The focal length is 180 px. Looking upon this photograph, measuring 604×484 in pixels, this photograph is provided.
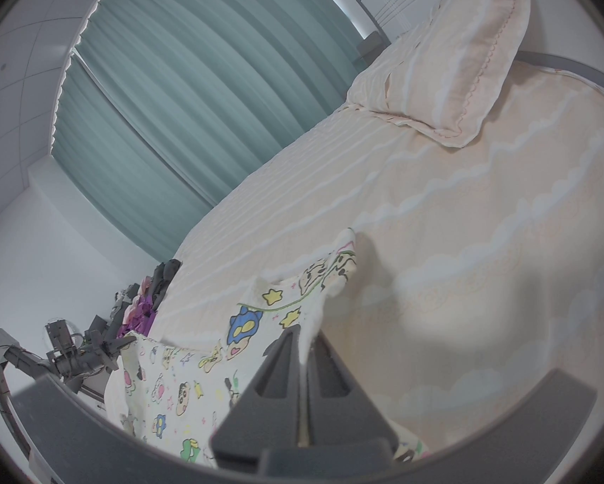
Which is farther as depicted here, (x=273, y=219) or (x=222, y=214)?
(x=222, y=214)

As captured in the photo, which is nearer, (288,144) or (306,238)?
(306,238)

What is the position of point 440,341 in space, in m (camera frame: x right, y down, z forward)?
(0.078, 0.057, 0.082)

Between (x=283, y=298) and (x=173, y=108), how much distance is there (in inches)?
66.03

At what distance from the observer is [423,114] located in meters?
0.20

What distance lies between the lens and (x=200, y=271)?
0.47 m

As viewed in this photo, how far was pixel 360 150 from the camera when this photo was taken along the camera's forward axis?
0.30m

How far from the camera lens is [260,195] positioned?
1.848 feet

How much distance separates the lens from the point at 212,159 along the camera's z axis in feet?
4.29

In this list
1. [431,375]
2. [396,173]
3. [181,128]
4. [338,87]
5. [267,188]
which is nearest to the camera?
[431,375]

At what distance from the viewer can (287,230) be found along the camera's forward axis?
287mm

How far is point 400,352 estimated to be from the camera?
0.305 feet

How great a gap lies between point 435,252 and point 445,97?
21.6cm

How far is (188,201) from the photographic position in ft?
5.08

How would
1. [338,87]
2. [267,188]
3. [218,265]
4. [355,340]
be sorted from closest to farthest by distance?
[355,340] → [218,265] → [267,188] → [338,87]

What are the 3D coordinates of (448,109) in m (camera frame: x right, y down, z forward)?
(0.190, -0.166, 0.160)

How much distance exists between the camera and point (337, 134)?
46.4 centimetres

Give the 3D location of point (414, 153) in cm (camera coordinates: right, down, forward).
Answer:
(14.6, -11.2, 19.7)

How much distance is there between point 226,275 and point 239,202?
47.9 cm

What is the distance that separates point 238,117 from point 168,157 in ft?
2.49

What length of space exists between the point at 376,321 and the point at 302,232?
0.16 metres

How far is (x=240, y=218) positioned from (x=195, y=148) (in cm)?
119.2
